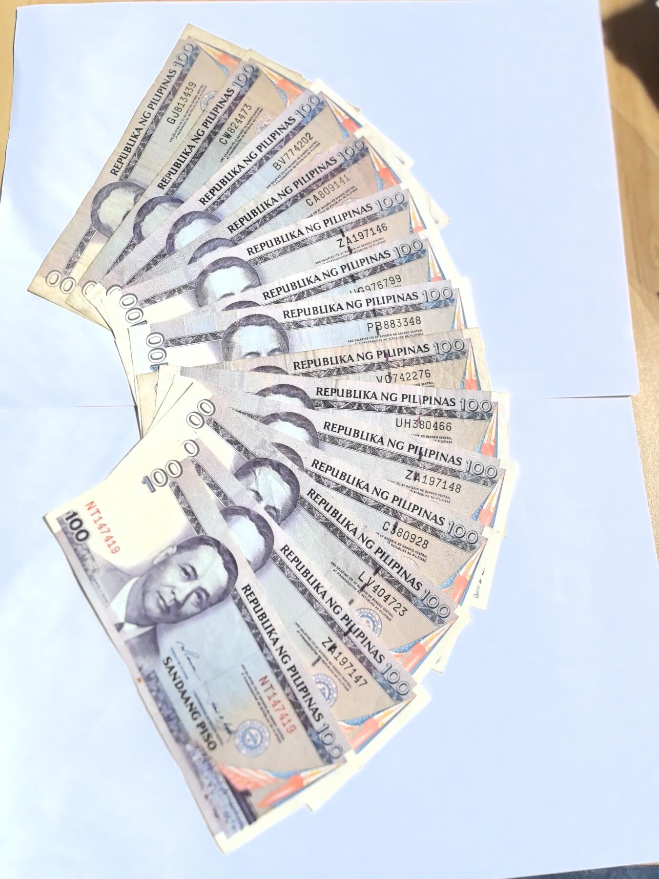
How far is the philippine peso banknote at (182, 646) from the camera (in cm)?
29.3
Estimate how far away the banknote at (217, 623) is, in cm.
29.3
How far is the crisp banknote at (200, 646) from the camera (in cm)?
29.3
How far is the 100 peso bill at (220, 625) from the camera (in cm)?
29.3
